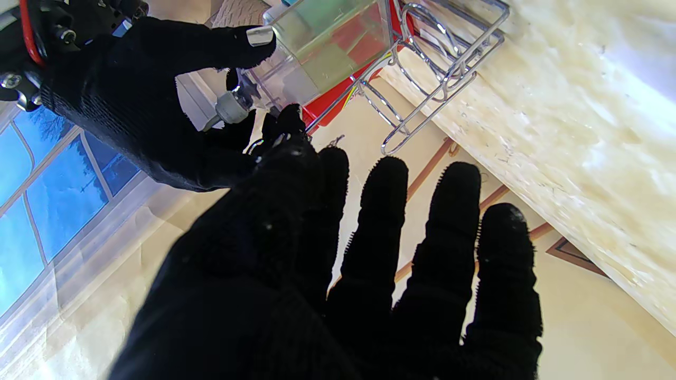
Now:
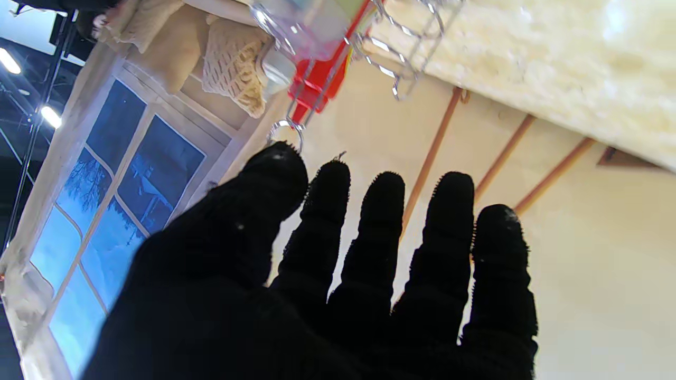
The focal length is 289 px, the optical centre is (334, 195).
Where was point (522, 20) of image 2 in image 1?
[520, 122]
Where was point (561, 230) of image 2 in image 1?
hidden
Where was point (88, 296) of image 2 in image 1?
[27, 232]
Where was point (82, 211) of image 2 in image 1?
[40, 139]
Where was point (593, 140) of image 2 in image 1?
[552, 227]
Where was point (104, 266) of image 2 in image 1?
[51, 205]
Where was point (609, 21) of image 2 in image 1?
[591, 158]
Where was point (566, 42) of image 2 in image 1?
[551, 154]
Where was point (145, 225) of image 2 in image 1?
[106, 176]
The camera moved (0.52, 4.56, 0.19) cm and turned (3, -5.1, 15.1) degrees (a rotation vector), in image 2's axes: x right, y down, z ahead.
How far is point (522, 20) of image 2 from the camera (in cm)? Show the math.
Same point in image 1: (520, 122)
Lens distortion: small
Corrected for the turn = (520, 122) rotated by (-3, 5.1, -15.1) degrees = (529, 83)
Disparity in y = 83 - 20 = 63 px
Pixels from centre = 83 - 195 = -112 px
Depth = (focal length * move down - pixels from centre * move ahead) / disparity = (289 * 4.56 - (-112) * 0.19) / 63 = (1317.84 - (-21.28)) / 63 = 1339.12 / 63 = 21.3 cm
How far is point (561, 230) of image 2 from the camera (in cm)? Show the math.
Same point in image 1: hidden, so can't triangulate
Estimated depth: about 34.0 cm
